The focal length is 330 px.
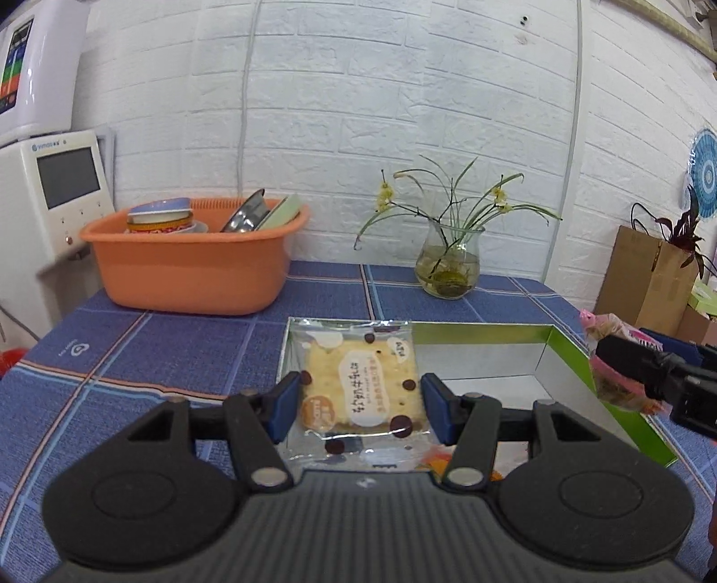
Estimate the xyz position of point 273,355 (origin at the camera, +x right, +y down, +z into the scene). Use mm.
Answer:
(-106, 63, 353)

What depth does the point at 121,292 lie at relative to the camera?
1.207 ft

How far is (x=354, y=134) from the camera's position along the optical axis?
1.815ft

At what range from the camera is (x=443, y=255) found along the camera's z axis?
534 mm

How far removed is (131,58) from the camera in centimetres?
41.1

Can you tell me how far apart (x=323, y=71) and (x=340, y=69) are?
31mm

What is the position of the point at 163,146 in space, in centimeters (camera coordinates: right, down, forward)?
(-40.5, -29.6, 51.3)

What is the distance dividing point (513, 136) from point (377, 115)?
276 millimetres

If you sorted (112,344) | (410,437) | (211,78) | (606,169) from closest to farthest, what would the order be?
(410,437), (112,344), (211,78), (606,169)

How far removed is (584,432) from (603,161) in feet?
2.639

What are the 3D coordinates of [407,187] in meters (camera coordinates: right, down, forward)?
(0.069, -0.207, 0.600)

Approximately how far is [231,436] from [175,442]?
0.015 metres

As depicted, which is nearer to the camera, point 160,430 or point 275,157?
point 160,430

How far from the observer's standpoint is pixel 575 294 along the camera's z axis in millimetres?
742

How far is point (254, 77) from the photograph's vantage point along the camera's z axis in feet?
1.591

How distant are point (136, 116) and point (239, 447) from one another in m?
0.717

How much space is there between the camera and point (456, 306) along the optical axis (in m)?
0.523

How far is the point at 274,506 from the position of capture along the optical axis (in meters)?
0.050

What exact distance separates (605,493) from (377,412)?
0.348ft

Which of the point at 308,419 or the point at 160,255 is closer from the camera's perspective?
the point at 308,419

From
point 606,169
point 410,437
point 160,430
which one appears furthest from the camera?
point 606,169

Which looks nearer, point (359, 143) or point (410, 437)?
point (410, 437)

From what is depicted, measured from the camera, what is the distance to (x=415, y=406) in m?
0.143
